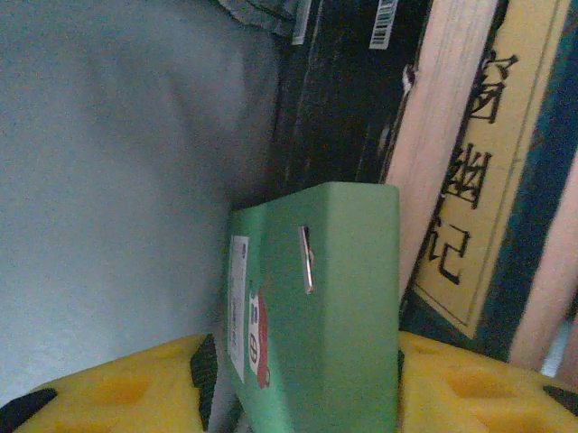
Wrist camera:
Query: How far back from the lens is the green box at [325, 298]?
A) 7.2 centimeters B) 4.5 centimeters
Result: A
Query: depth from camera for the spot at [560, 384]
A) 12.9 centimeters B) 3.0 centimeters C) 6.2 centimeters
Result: C
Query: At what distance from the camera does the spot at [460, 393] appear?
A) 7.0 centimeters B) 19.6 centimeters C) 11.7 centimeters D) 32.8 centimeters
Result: A
